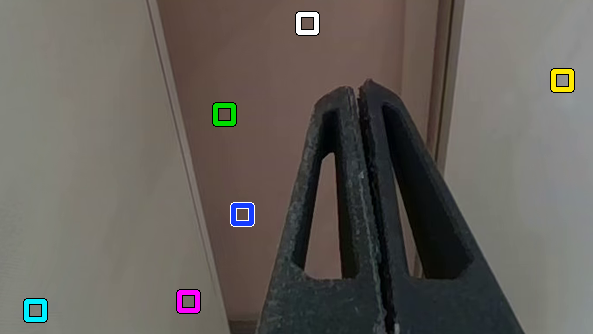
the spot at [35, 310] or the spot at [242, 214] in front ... The spot at [35, 310].
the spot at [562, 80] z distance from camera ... 60 centimetres.
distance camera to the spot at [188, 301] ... 63 centimetres.
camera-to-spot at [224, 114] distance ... 72 centimetres.
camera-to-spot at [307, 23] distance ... 63 centimetres.
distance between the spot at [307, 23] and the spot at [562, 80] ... 28 centimetres.
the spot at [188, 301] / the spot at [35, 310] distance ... 31 centimetres.
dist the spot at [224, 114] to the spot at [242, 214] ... 17 centimetres.
